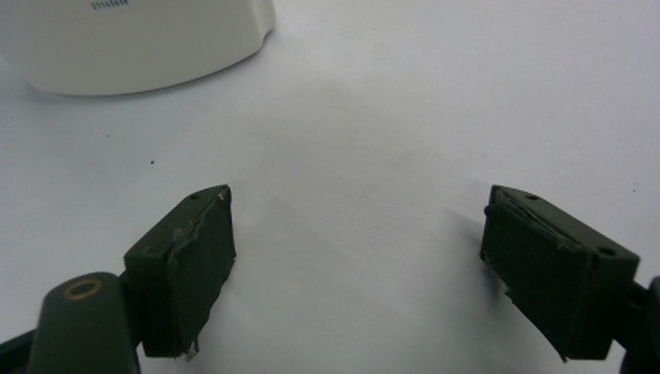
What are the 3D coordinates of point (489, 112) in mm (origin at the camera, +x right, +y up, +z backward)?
(60, 28, -127)

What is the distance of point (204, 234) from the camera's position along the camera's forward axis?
74 millimetres

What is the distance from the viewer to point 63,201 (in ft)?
0.36

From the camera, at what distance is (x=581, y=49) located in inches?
5.60

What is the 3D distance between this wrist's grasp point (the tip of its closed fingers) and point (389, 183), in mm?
14

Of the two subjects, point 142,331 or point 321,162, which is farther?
point 321,162

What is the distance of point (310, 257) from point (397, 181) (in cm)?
3.9

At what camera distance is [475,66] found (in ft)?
0.45

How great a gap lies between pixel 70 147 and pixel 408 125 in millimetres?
122

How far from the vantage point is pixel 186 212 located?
7.5 cm

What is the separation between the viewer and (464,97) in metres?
0.13

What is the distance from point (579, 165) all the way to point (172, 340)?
133 millimetres

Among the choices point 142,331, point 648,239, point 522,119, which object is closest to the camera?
point 142,331

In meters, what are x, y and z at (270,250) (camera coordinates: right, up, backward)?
(-0.017, -0.018, -0.098)

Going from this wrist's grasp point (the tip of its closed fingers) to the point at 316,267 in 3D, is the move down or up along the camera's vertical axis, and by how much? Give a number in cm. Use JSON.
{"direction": "down", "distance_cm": 1.8}

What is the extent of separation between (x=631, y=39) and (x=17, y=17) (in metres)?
0.23

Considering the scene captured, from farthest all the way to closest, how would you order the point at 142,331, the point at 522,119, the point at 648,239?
the point at 522,119, the point at 648,239, the point at 142,331

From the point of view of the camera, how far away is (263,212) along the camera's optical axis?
109 millimetres

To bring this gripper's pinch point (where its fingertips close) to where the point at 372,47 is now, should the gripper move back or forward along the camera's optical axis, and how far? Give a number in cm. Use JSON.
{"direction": "forward", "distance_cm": 3.1}

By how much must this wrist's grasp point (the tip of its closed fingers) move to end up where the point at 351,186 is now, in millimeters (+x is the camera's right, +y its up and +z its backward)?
(-2, 7, -1)

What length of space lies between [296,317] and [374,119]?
0.07 m

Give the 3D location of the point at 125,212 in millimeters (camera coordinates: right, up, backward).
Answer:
(-66, -8, -109)

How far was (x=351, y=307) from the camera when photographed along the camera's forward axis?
9.6 centimetres

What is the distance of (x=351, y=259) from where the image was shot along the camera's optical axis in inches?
4.03

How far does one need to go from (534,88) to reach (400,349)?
0.11 metres

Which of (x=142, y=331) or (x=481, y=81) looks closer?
(x=142, y=331)

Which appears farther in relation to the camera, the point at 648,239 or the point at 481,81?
the point at 481,81
